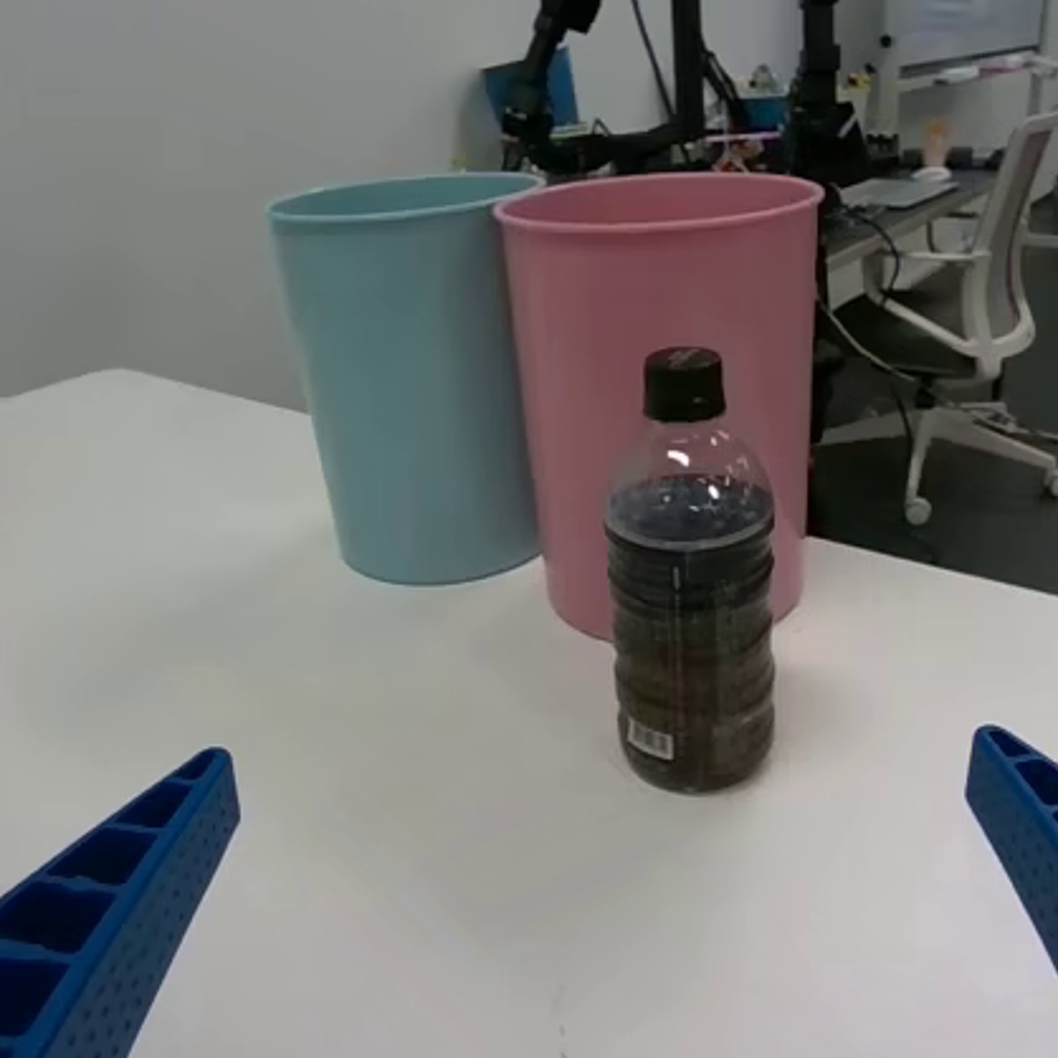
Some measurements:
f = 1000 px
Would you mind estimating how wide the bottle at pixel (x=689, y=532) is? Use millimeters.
63

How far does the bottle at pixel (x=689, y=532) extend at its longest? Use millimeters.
185

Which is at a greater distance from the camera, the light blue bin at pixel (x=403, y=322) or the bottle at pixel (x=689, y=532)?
light blue bin

